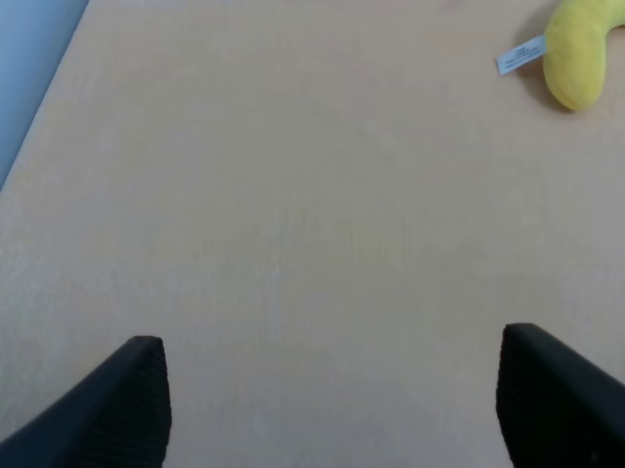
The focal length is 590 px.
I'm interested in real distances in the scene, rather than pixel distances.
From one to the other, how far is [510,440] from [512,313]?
0.181m

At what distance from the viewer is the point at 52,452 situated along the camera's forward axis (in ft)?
0.243

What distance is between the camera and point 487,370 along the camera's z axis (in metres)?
0.265

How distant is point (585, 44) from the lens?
30.4cm

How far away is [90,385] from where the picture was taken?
91mm

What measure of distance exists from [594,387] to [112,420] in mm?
71

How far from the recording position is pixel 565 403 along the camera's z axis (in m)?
0.088

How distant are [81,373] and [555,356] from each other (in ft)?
0.797

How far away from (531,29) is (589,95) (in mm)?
63

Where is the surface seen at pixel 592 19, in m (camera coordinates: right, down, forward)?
(0.146, -0.113, 0.308)

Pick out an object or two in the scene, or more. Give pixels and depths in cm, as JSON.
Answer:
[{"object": "banana", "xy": [580, 54], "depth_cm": 30.5}]

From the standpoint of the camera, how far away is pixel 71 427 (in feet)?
0.263

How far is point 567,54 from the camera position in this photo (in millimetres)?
308

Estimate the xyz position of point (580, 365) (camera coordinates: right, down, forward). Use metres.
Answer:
(0.042, 0.020, 0.093)

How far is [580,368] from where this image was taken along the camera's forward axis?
3.63 inches
